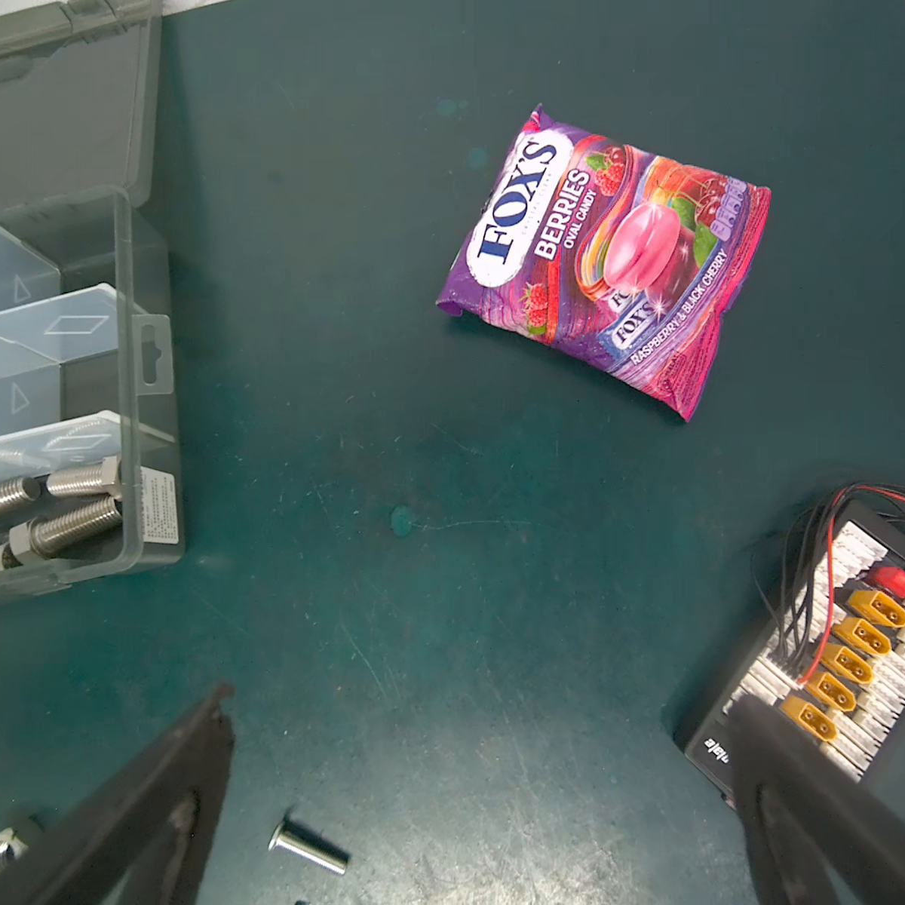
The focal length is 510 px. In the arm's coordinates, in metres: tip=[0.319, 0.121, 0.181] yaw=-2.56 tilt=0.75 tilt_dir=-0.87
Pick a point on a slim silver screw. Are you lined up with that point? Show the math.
Slim silver screw: pixel (308, 851)
Where the gripper would land if lowered straight down: (509, 644)
Error right in the picture ≈ -0.097 m
Error up in the picture ≈ -0.086 m
Picture right, in the arm's axes = (cos(yaw), sin(yaw)) = (cos(-2.56), sin(-2.56)) = (-0.836, -0.549)
Picture up, in the arm's axes = (-sin(yaw), cos(yaw)) = (0.549, -0.836)
Move = error right · picture right + error up · picture up = -0.097 · (-0.836, -0.549) + (-0.086) · (0.549, -0.836) = (0.034, 0.125) m
New position = tip + move = (0.319, 0.121) + (0.034, 0.125) = (0.353, 0.246) m
Distance to move = √(0.034² + 0.125²) = 0.130 m
Lined up (within 0.02 m)? 0.130 ≥ 0.02, so no
